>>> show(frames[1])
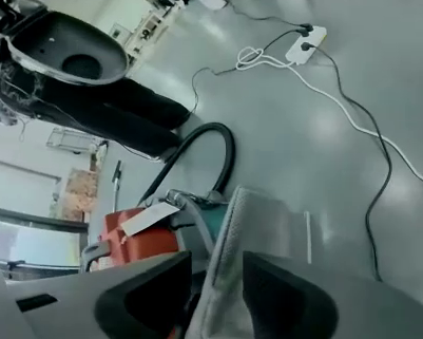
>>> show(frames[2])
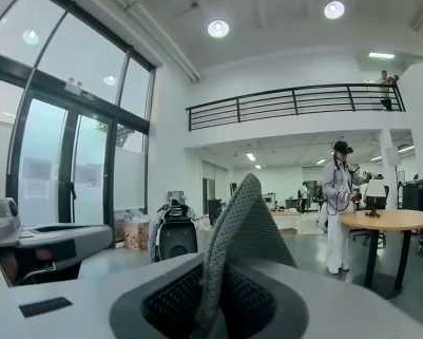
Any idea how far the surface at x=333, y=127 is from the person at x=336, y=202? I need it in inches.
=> 110.9 in
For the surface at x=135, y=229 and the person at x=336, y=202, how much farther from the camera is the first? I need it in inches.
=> 50.5 in
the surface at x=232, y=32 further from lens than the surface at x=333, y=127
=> yes
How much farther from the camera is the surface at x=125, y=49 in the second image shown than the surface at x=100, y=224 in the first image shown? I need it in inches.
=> 60.5 in
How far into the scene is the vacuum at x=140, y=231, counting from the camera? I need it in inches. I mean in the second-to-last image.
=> 8.1 in
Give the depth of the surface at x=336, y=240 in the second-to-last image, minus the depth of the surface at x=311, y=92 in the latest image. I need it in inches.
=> -136.3 in
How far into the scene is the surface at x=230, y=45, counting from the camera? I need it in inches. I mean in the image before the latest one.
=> 35.8 in
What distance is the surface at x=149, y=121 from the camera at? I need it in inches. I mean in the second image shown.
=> 160.0 in
